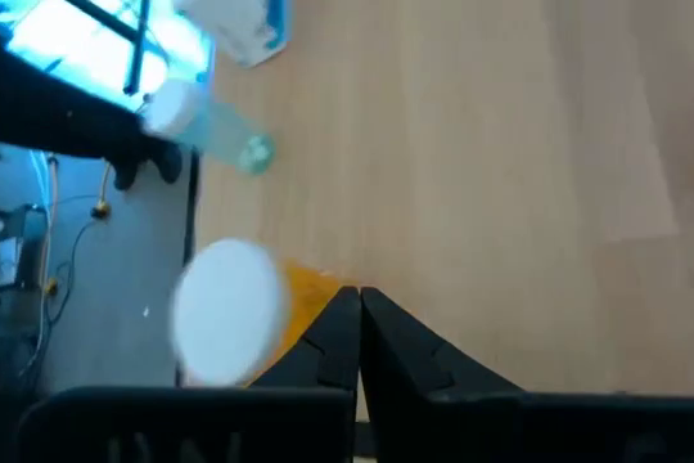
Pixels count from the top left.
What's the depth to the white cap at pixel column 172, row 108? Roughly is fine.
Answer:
The white cap at pixel column 172, row 108 has a depth from the camera of 189 mm.
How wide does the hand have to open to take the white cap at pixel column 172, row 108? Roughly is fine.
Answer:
The white cap at pixel column 172, row 108 is roughly 30 mm across.
